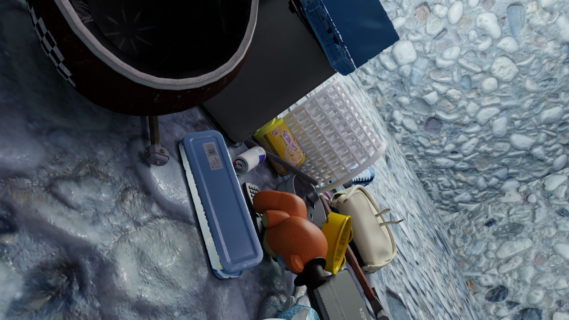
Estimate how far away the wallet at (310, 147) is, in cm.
109.1
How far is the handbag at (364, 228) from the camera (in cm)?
101.2
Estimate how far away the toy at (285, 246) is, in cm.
63.8
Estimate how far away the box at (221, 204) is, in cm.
57.0
